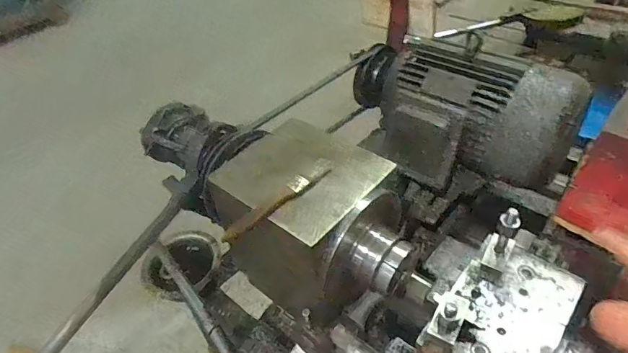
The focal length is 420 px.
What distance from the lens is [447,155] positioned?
0.662m

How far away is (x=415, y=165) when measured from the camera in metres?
0.728

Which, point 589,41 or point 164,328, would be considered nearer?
point 589,41

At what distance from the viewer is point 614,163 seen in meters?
0.469

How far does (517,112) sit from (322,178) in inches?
13.54

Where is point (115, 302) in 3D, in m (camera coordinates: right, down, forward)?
(-0.702, 0.447, 1.487)

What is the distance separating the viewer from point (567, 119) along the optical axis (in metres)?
0.604

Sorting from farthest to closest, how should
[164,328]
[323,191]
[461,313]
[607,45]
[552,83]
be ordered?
[164,328]
[607,45]
[552,83]
[323,191]
[461,313]

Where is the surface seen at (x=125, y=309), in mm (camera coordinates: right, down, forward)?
(-685, 485, 1535)

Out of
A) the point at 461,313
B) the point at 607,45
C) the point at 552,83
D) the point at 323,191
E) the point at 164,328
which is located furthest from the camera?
the point at 164,328

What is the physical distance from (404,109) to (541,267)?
29.7 cm

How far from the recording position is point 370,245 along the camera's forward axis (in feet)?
1.536

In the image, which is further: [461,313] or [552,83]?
[552,83]

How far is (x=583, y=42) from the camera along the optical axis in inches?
45.49

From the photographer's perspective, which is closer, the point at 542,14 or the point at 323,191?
the point at 323,191

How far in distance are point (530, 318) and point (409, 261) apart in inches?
12.19

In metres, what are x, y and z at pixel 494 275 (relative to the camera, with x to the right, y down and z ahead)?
(0.211, 0.116, 0.494)

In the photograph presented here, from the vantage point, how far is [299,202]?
18.42 inches

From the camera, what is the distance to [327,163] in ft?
1.678

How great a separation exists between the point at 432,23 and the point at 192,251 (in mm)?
705

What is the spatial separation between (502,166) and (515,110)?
8.8 centimetres

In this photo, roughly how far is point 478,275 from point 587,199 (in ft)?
0.558

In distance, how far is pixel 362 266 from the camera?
47.2cm
